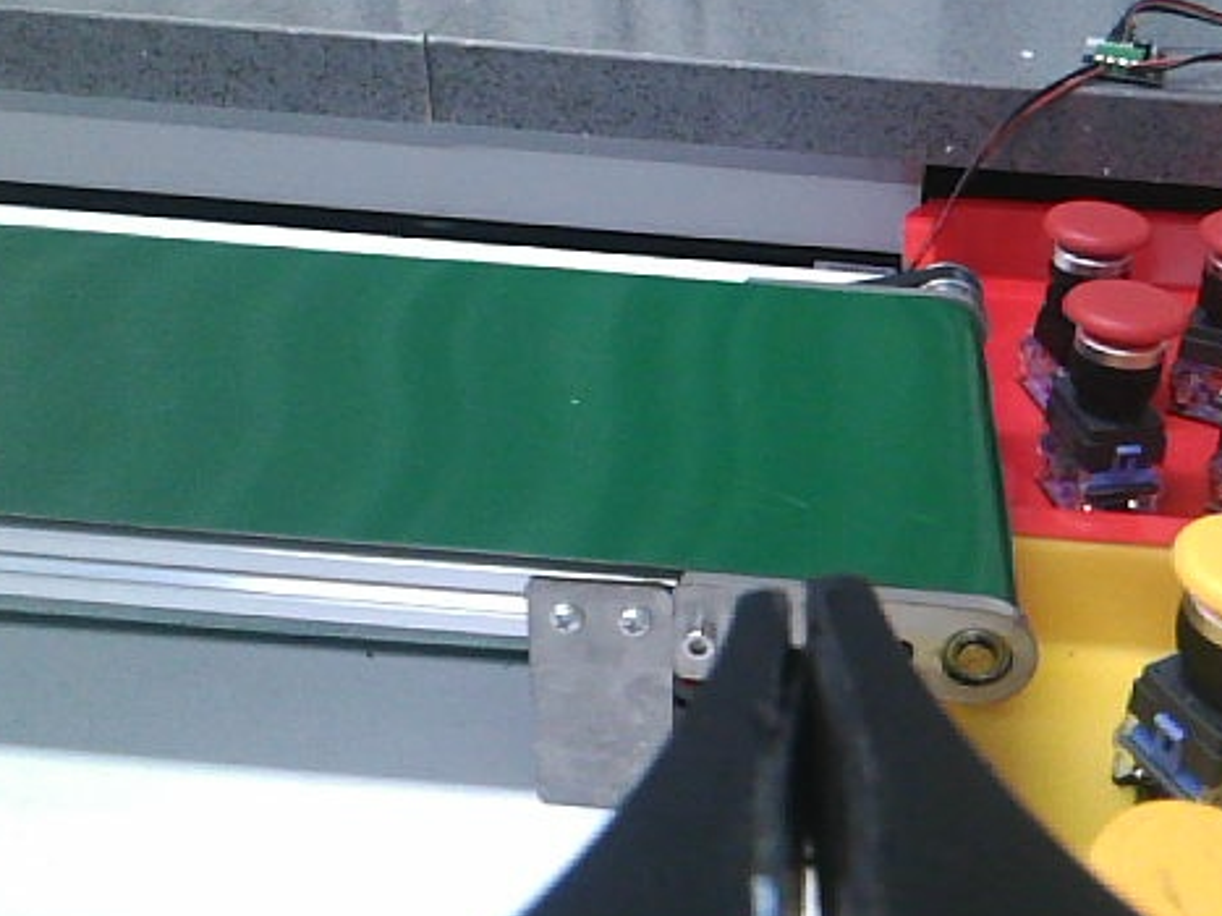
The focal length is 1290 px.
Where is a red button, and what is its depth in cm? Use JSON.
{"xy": [1118, 312], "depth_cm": 39.7}
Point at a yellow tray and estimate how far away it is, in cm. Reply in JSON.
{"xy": [1100, 600], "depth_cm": 37.5}
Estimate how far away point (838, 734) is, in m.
0.087
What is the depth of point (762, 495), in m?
0.319
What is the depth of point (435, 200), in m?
0.607
